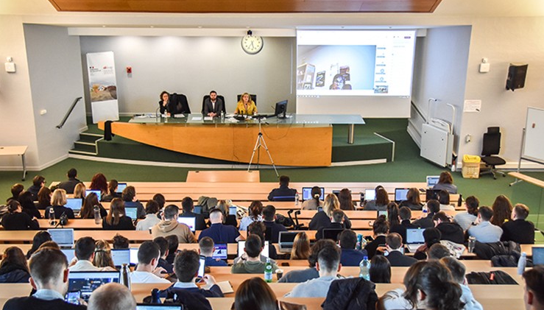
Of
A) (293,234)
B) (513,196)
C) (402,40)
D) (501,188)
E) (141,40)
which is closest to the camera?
(293,234)

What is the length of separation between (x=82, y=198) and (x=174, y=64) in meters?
8.32

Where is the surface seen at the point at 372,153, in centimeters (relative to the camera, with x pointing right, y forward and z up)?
(239, 1194, 4)

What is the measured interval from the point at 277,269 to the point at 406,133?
10103 mm

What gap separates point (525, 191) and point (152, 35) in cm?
1048

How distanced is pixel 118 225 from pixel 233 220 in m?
1.48

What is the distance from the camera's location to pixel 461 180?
1087cm

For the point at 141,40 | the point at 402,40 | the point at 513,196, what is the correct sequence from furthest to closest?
the point at 141,40, the point at 402,40, the point at 513,196

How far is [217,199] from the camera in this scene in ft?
25.4

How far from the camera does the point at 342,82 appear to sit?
12.9m

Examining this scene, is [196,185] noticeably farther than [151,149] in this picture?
No

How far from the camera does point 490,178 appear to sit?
1097cm

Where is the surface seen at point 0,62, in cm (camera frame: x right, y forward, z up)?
(-585, 1057, 198)

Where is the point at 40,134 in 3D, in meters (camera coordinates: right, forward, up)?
(-5.27, 11.17, 0.47)

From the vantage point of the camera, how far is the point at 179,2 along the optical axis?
32.1ft

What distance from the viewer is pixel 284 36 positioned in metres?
14.3

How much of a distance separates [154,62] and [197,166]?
4.81 m

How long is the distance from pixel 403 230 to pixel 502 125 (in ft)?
22.3

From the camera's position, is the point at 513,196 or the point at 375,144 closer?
the point at 513,196

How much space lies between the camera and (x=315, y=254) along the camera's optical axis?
398cm

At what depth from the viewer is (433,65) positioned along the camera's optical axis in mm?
12891

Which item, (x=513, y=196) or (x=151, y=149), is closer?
(x=513, y=196)

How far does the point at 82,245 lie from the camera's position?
4.20 meters
